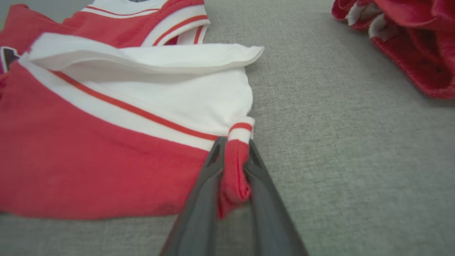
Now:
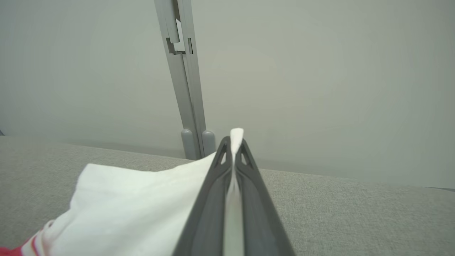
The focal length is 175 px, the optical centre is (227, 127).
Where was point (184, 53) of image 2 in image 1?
out of view
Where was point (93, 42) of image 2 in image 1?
out of view
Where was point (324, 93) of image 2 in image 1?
out of view
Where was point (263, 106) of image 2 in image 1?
out of view
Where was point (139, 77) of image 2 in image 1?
out of view
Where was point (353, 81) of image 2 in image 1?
out of view
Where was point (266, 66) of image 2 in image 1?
out of view
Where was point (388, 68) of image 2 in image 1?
out of view
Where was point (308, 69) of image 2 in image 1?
out of view
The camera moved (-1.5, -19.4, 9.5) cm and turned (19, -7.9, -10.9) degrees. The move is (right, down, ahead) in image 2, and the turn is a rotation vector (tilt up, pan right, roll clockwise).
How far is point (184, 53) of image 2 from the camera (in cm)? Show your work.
Same point in image 1: out of view, so can't triangulate
Depth ≈ 43.3 cm
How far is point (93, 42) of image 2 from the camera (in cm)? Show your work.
Same point in image 1: out of view, so can't triangulate
Depth ≈ 45.1 cm
